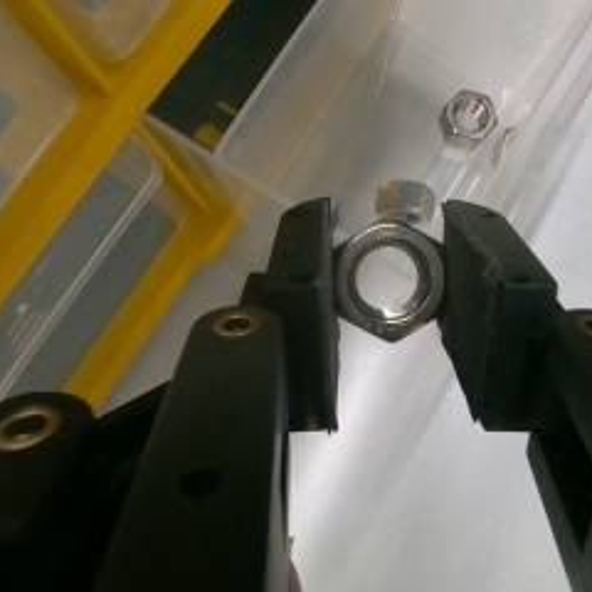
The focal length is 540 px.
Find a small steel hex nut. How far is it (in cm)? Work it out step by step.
Location: (467, 119)
Edge pixels: (446, 140), (488, 98)
Size in pixels = √((488 − 446)² + (140 − 98)²) = 59 px
True size ≈ 2.5 cm
Distance = focal length × true size / size in pixels = 540 × 2.5 / 59 = 22.9 cm
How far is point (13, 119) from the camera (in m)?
0.12
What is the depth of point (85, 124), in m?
0.12
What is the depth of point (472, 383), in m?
0.10
